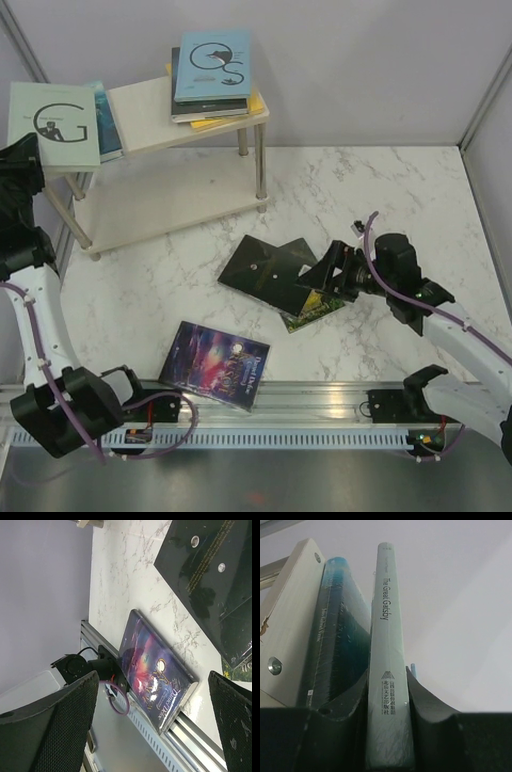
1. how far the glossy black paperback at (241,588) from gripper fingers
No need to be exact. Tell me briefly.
I'd put it at 14cm.
